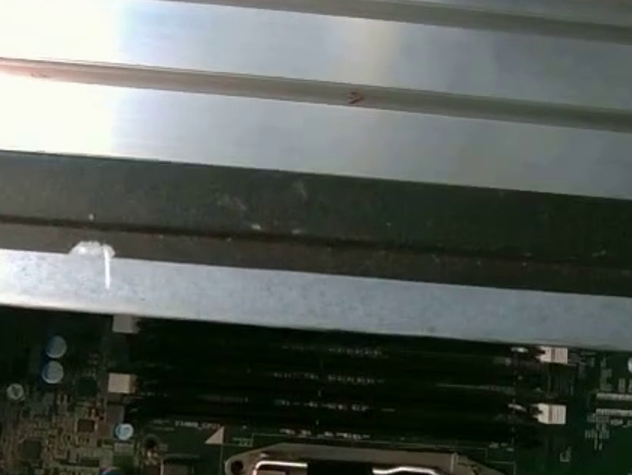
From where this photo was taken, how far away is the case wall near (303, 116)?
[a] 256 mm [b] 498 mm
a
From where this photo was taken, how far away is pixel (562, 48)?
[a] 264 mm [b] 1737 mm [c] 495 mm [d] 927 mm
a
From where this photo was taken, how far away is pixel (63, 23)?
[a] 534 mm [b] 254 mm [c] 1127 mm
b
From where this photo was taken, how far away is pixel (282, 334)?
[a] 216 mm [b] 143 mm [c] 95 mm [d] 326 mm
a
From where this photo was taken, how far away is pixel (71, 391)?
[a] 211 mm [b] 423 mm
a
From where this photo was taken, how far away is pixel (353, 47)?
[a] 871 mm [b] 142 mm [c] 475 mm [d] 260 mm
d
